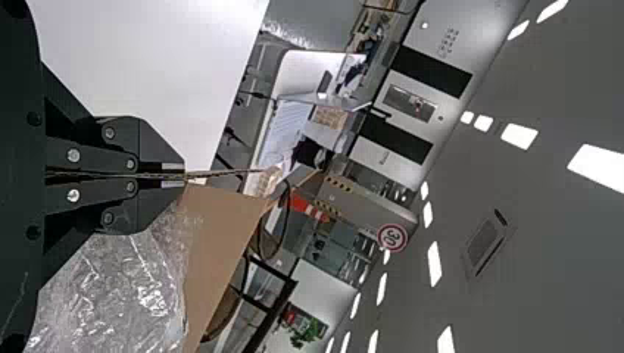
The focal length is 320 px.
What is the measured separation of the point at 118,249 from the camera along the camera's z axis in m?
0.242

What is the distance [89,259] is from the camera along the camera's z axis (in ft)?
0.757

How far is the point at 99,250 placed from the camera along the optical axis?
0.235m

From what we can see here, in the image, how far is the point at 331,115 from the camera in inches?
54.50

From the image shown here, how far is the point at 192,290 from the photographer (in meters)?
0.378
